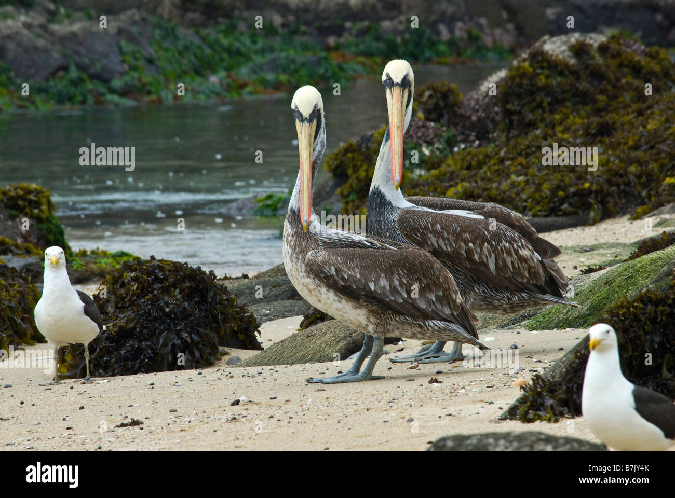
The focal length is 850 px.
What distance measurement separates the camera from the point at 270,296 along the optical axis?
9.80m

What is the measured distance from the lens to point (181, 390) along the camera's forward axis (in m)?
5.82

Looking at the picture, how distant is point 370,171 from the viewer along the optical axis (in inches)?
629

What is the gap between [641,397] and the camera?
11.2 feet

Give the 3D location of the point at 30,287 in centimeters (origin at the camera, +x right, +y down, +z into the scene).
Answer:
(-328, 41, 904)

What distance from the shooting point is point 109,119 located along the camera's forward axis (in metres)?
33.5

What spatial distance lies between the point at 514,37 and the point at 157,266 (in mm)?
57877

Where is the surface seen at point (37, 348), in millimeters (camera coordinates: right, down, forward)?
(-2944, 981, 8320)

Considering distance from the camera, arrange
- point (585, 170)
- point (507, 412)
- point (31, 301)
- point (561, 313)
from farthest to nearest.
point (585, 170), point (31, 301), point (561, 313), point (507, 412)

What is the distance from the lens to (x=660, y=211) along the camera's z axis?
37.5 feet

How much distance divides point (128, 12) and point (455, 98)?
114 feet

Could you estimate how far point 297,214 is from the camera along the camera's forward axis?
590 centimetres

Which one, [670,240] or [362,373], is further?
[670,240]

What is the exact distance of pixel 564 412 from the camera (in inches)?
170

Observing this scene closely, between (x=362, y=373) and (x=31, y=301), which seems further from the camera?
(x=31, y=301)

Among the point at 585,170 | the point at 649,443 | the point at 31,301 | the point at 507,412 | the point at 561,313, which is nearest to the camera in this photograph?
the point at 649,443

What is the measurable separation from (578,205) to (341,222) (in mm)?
3790

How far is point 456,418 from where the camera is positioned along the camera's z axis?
441cm

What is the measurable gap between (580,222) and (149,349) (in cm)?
732

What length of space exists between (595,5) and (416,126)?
164 ft

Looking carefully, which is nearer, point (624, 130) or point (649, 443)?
point (649, 443)

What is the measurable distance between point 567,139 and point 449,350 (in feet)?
29.5

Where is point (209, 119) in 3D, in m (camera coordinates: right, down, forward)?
(-5.07, -5.15, 33.56)
